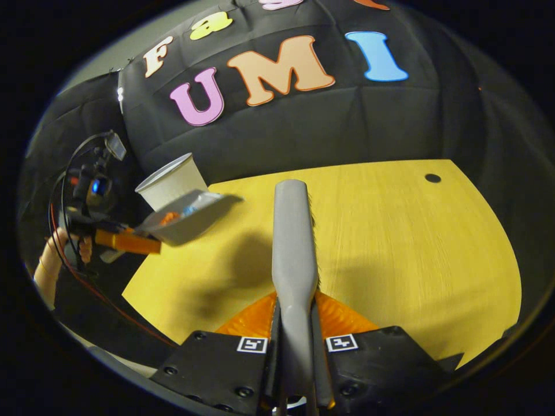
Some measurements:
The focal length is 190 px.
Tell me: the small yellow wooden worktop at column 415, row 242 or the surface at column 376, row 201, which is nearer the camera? the small yellow wooden worktop at column 415, row 242
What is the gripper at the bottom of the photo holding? A long grey tool or handle
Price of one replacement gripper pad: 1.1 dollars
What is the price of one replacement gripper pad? One replacement gripper pad costs 1.1 dollars.
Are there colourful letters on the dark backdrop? Yes, there are
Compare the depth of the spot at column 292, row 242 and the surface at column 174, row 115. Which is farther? the surface at column 174, row 115
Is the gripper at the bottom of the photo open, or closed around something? Closed around something
